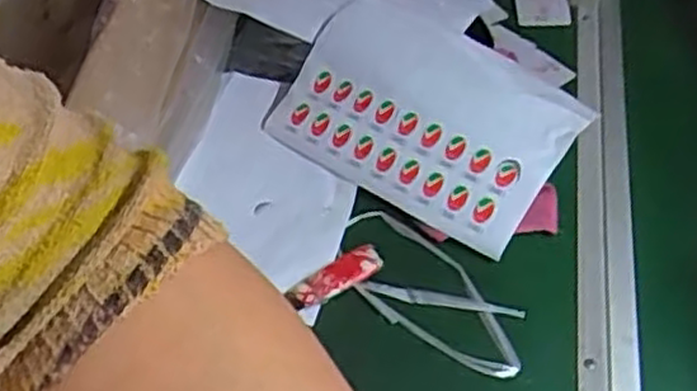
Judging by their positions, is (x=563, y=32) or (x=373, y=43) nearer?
(x=373, y=43)

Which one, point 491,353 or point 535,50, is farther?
point 535,50

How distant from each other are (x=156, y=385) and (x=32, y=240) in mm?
54

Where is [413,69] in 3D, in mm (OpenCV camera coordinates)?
(53, -102, 676)

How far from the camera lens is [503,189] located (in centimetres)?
61.4

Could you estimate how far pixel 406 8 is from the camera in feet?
2.481

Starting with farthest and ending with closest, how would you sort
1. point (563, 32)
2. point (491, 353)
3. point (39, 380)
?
point (563, 32) > point (491, 353) > point (39, 380)

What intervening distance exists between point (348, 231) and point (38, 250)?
41.5cm

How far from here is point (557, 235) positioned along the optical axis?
24.36 inches

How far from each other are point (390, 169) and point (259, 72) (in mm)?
182

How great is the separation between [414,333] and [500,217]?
0.357 feet

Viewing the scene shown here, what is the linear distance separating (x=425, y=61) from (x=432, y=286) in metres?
0.193

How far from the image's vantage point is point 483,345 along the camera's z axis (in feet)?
1.854

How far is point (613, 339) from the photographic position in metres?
0.558

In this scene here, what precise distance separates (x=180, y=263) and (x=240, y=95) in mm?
505

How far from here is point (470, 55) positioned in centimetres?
70.0

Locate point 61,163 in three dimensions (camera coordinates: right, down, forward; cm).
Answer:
(-8.6, -1.0, 25.2)

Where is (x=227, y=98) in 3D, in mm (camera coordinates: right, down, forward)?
(-108, -87, 749)

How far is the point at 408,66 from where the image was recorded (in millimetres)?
676

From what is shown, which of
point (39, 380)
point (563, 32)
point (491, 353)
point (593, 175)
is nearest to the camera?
point (39, 380)

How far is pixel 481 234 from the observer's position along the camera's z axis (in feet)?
2.023

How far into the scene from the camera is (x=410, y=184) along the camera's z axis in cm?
64.2
